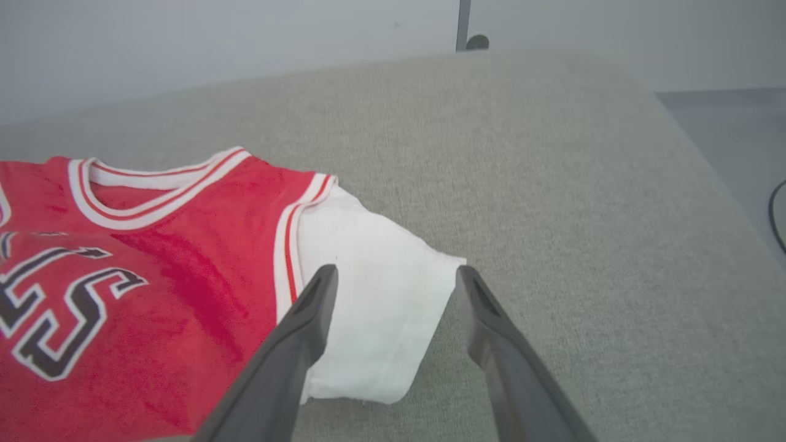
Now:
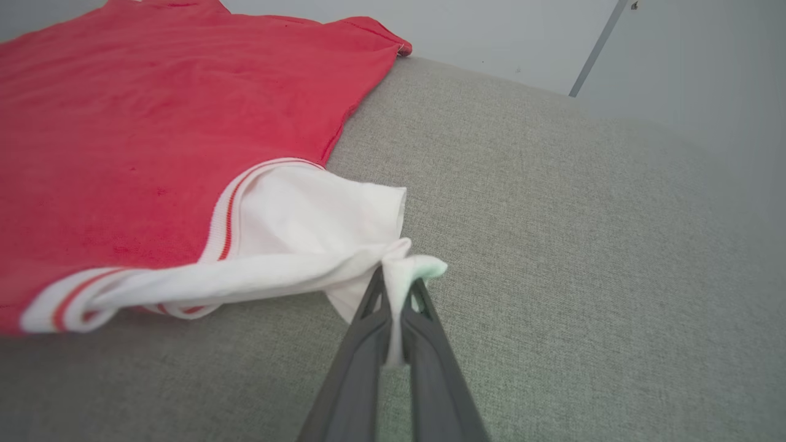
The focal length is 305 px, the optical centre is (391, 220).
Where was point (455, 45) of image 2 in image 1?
[325, 29]
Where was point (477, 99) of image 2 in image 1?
[346, 129]
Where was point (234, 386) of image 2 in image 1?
out of view
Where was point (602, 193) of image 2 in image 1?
[484, 203]
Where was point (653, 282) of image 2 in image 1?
[541, 293]
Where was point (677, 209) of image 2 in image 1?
[563, 182]
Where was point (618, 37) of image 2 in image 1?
out of view
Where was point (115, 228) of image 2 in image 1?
out of view
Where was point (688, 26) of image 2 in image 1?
out of view
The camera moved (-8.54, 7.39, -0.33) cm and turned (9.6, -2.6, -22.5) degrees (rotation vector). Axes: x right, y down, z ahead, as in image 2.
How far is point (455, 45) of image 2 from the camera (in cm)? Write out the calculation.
Same point in image 1: (325, 29)
Lens distortion: small
Without the rotation = (325, 29) rotated by (-9.6, 2.6, 22.5) degrees = (406, 87)
Parallax in x = 406 - 455 = -49 px
Pixels from centre = 406 - 391 = 15 px
Depth = (focal length × move right - pixels from centre × move ahead) / parallax = (305 × (-8.54) - 15 × (-0.33)) / (-49) = (-2604.7 - (-4.95)) / (-49) = -2599.75 / (-49) = 53.1 cm
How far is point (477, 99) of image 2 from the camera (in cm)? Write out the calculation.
Same point in image 1: (346, 129)
Lens distortion: small
Without the rotation = (346, 129) rotated by (-9.6, 2.6, 22.5) degrees = (388, 174)
Parallax in x = 388 - 477 = -89 px
Pixels from centre = 388 - 391 = -3 px
Depth = (focal length × move right - pixels from centre × move ahead) / parallax = (305 × (-8.54) - (-3) × (-0.33)) / (-89) = (-2604.7 - 0.99) / (-89) = -2605.69 / (-89) = 29.3 cm
